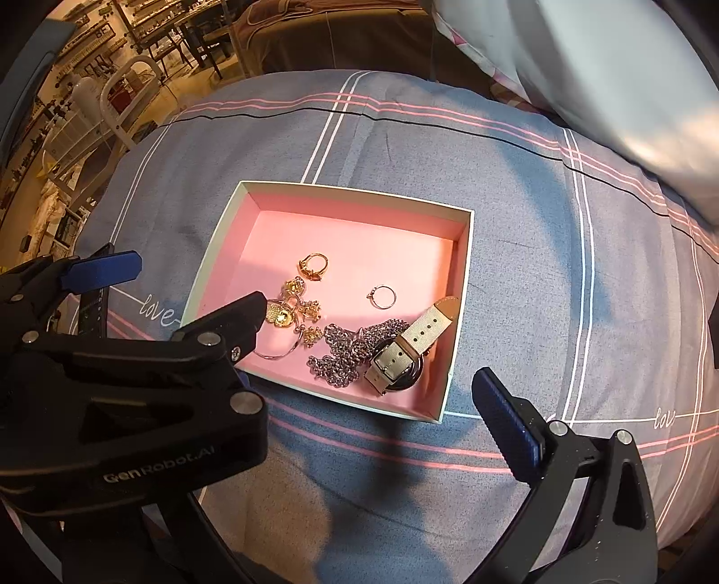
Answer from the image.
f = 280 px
Q1. Camera-to-pixel <380, 482> range?
A1. 17.7 cm

Q2. Compared with pixel <389, 242>, is pixel <449, 456> farther from the camera? Answer yes or no.
A2. no

Q3. hey which is further back, pixel <470, 227> or pixel <520, 132>
A3. pixel <520, 132>

Q4. Can you tell how far pixel <312, 289> is from the camera?
A4. 23.0 cm

